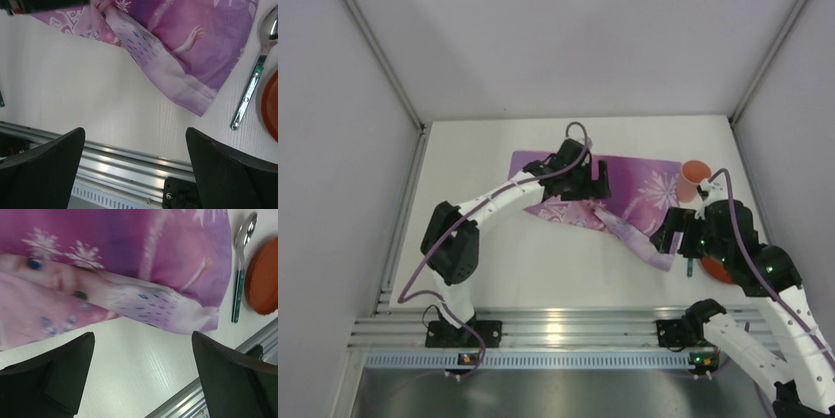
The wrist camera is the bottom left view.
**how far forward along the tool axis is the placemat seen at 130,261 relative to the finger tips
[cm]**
11.9 cm

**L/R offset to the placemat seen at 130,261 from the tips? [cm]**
1.6 cm left

